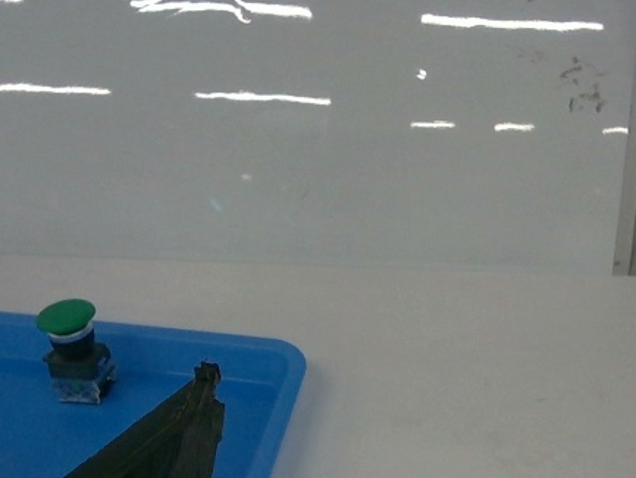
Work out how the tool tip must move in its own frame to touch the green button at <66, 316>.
left by 10.0 inches, then down by 6.6 inches, then forward by 10.5 inches
